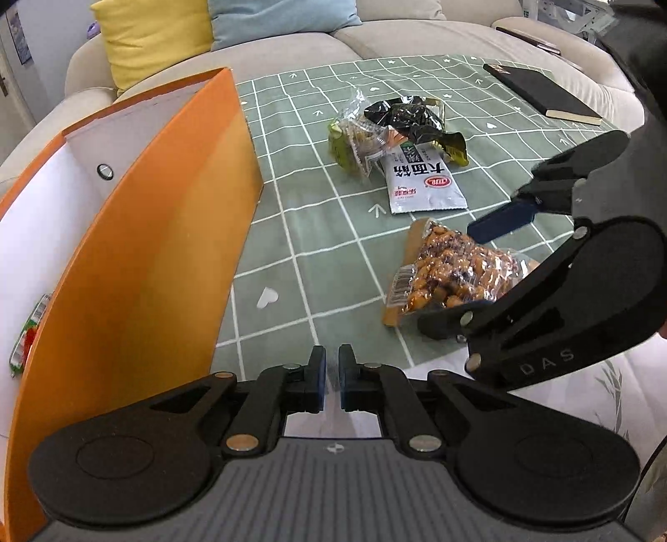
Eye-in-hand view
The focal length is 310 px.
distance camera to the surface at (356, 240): 21.8 centimetres
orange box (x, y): (167, 249)
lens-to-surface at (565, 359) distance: 7.8 centimetres
